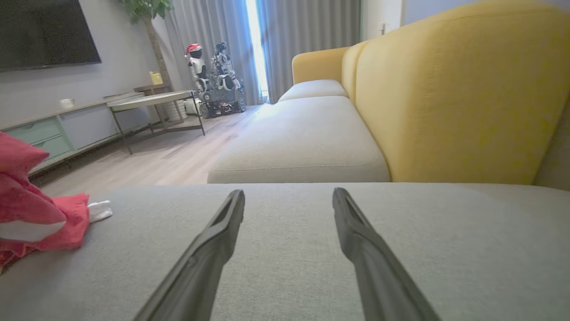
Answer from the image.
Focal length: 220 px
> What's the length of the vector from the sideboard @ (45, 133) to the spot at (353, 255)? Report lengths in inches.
100.1
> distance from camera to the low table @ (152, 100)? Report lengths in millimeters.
1984
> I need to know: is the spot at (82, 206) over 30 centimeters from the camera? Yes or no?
yes
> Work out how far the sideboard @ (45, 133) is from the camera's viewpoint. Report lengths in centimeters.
166.5
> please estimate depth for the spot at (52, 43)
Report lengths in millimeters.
1887
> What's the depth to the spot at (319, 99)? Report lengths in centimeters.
141.0
